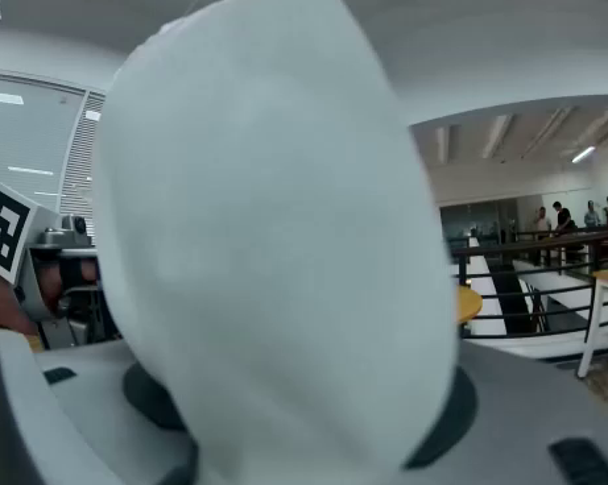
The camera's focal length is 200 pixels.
depth at the spot at pixel x=450, y=150: 4.32 metres
measured depth of the spot at pixel x=451, y=214: 5.43 metres
spatial distance the spot at pixel x=449, y=145 to the spot at pixel x=427, y=59: 3.74 metres
closer to viewer the spot at pixel x=471, y=216 vs the spot at pixel x=420, y=78: The spot at pixel x=420, y=78
farther from camera (the spot at pixel x=427, y=59 vs the spot at pixel x=471, y=197): The spot at pixel x=471, y=197
range the spot at pixel x=420, y=78 to the spot at pixel x=451, y=214: 5.36 metres
